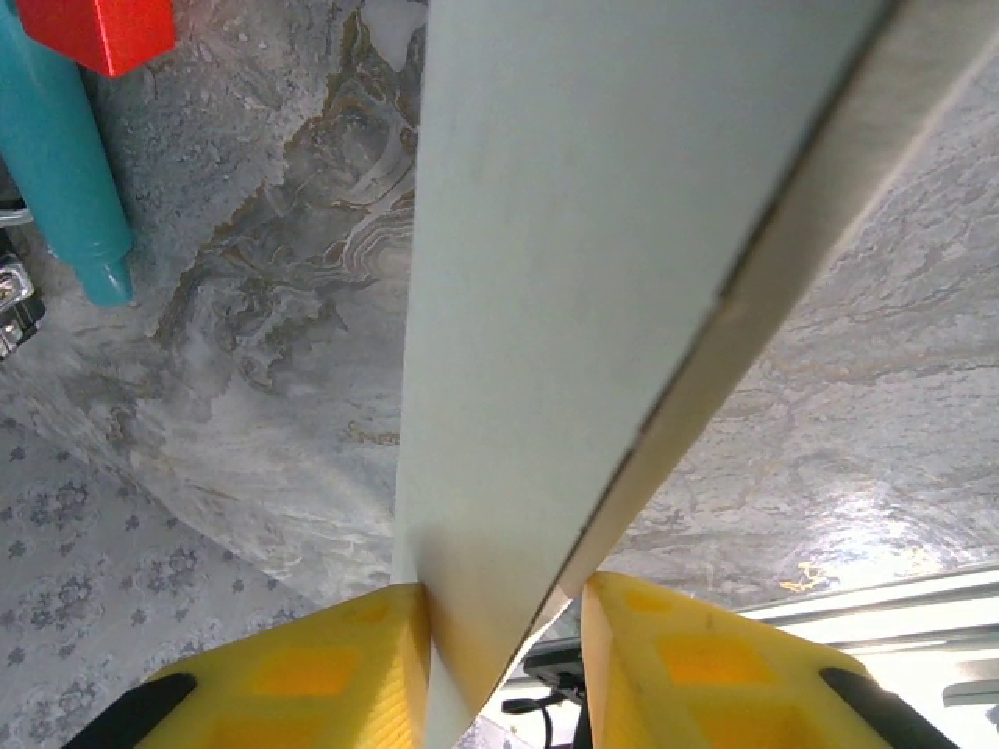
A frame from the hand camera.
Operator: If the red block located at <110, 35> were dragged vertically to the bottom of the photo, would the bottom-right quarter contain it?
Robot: No.
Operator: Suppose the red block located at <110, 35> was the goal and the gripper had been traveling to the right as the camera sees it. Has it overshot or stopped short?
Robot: Overshot.
